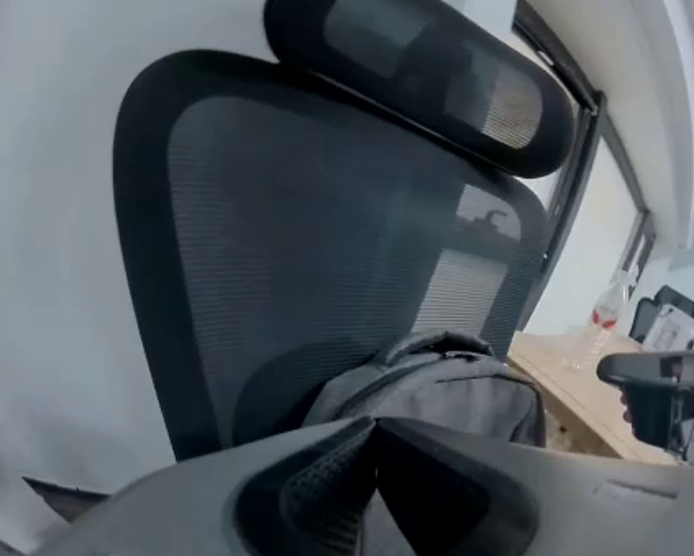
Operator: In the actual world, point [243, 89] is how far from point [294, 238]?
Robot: 131 millimetres.
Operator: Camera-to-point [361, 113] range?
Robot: 216 millimetres.
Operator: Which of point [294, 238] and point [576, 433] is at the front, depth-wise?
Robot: Point [294, 238].
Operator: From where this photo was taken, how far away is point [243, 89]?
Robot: 171 millimetres.
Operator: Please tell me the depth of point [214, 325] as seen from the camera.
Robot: 185 millimetres.
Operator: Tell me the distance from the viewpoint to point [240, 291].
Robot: 191 millimetres.
